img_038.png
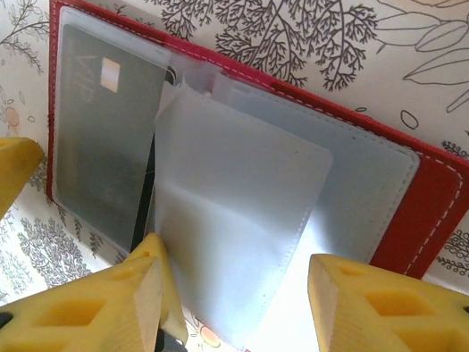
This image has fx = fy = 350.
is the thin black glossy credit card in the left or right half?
left

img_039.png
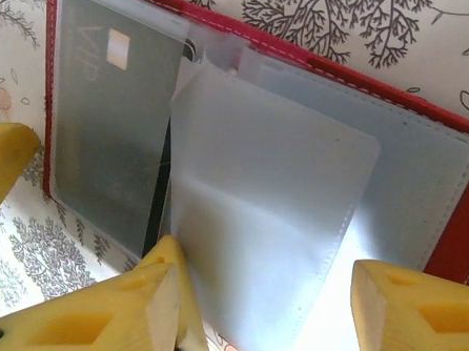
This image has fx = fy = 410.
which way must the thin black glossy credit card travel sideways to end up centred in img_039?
right

